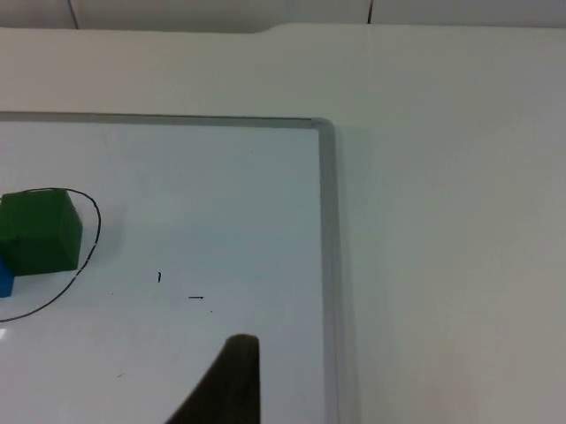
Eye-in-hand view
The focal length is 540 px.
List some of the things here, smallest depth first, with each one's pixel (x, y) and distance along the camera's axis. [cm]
- green cube: [41, 232]; 40.8 cm
- whiteboard: [214, 230]; 47.8 cm

